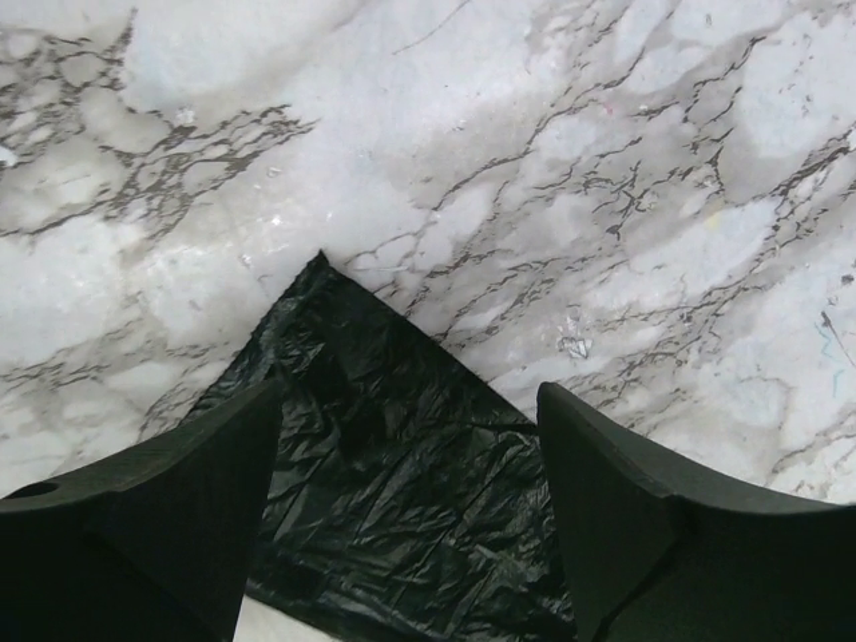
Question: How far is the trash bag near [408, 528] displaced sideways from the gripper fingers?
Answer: Left: 0.2 centimeters

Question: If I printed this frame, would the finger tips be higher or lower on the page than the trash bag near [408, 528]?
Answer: Higher

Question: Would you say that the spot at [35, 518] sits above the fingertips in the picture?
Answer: No

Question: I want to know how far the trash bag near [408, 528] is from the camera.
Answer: 19.5 centimeters

